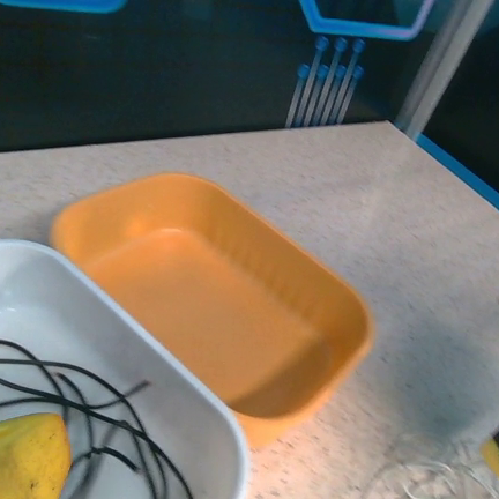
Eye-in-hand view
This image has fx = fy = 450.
1. Approach-axis distance from fingertips to the white tray at (203,429), please. Give it in cm. Number only.
13.5
2. Where does the white tray at (203,429) sit laterally compared with the fingertips? Give it in cm. Number only. Count right as positive.
-5.2
